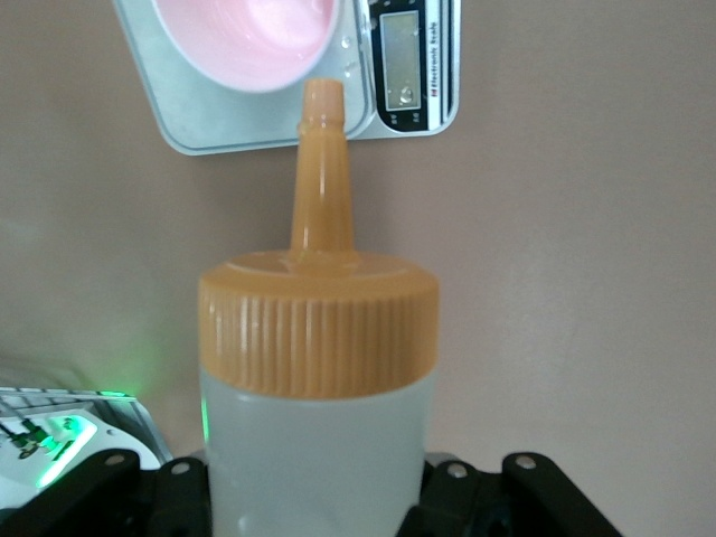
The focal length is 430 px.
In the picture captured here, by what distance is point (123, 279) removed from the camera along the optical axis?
417mm

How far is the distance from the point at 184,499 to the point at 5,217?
422mm

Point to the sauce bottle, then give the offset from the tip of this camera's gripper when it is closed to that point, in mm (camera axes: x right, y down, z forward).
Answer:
(319, 426), offset (3, -30, -82)

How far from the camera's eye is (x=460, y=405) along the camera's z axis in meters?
0.444

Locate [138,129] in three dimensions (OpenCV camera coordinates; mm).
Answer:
(-171, -109, 331)

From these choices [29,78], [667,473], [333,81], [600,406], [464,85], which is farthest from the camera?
[667,473]

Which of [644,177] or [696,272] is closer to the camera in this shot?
[644,177]

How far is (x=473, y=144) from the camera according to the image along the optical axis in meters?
0.302

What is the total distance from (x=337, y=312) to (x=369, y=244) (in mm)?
266

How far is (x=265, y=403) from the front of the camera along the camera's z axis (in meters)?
0.080

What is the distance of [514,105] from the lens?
0.934 ft

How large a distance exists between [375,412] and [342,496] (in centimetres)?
1.7

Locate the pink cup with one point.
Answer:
(246, 39)

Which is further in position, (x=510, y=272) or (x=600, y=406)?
(x=600, y=406)

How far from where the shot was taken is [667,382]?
15.32 inches

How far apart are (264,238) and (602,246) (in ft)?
0.882

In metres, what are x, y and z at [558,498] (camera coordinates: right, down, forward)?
(0.043, 0.050, 0.094)

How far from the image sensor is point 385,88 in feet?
0.889

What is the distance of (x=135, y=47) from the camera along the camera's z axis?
0.263m
